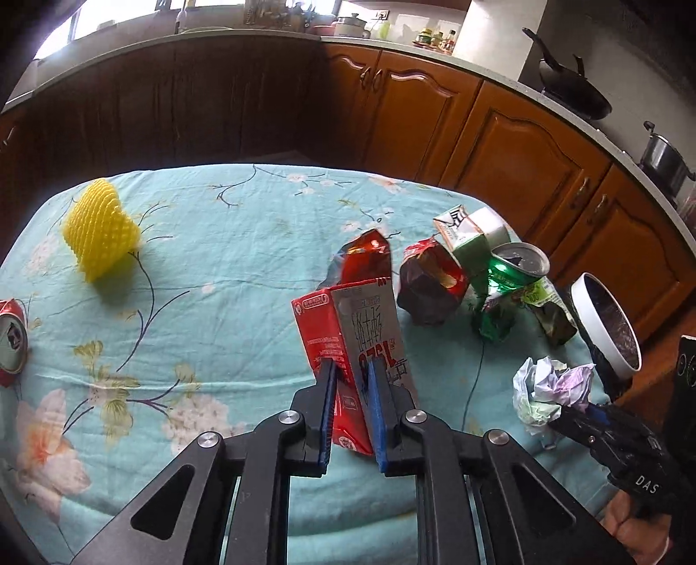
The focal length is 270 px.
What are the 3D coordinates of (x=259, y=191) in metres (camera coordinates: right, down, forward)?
(-0.114, -0.128, 0.323)

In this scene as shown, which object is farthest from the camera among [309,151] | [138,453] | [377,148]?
[309,151]

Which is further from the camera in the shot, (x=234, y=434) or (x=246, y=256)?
(x=246, y=256)

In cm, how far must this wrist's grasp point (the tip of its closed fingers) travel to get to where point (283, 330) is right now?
9.0

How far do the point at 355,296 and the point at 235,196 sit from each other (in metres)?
0.260

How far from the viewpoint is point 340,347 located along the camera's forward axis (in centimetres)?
11.5

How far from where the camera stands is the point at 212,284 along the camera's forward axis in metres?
0.215

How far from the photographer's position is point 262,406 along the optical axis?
16.3 centimetres

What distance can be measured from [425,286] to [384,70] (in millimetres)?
1103

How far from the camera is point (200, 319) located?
0.629 feet

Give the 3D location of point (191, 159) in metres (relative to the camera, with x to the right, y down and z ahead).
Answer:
(-0.792, -0.664, 1.104)

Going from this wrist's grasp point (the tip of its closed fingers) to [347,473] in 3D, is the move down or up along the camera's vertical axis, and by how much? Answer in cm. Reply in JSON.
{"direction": "down", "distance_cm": 7.7}

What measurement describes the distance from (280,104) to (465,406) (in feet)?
5.065

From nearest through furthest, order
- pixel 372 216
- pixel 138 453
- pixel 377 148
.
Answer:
1. pixel 138 453
2. pixel 372 216
3. pixel 377 148

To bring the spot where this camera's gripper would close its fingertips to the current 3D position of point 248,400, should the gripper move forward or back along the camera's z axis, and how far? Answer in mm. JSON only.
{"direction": "forward", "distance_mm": 33}

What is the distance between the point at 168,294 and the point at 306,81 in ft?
4.857

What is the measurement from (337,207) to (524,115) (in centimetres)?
71.9

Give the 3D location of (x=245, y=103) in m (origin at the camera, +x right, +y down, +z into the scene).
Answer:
(-0.511, -0.923, 1.050)

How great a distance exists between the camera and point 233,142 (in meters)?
1.201

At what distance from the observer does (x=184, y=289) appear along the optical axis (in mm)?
205

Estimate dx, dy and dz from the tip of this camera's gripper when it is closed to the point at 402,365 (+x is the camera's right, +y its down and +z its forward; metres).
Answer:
(0.028, 0.003, 0.008)

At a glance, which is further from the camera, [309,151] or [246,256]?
[309,151]

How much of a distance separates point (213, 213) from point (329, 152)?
1.231 m

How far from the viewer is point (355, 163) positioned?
1218 millimetres

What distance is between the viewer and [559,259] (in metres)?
0.677

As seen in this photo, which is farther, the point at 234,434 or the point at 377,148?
the point at 377,148

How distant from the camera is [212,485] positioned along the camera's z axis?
51mm
